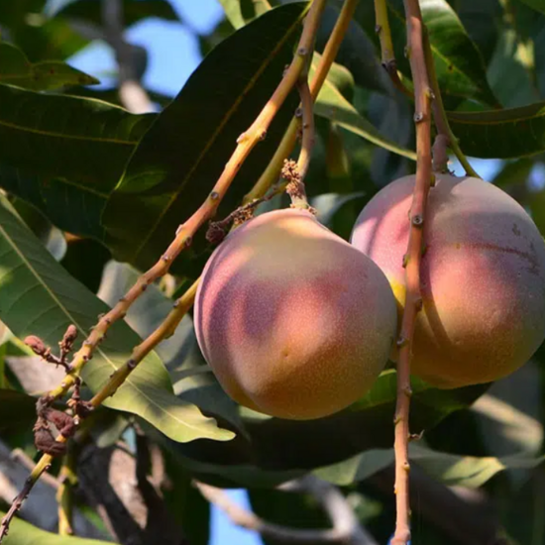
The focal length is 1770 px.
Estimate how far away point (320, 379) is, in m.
0.661
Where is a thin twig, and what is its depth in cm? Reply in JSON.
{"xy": [166, 262], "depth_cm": 67.4}
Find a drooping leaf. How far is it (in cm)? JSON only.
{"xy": [539, 120], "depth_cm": 83.5}
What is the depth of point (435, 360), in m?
0.694
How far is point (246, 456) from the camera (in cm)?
91.4
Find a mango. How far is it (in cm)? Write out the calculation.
Position in the image: (464, 277)
Endpoints: (410, 176), (513, 371)
Apparent size = sqrt((513 - 410)^2 + (371 - 176)^2) = 221 px
Physical size ≈ 8.6 cm
Depth = focal length * physical size / apparent size = 1770 * 8.6 / 221 = 68.9 cm
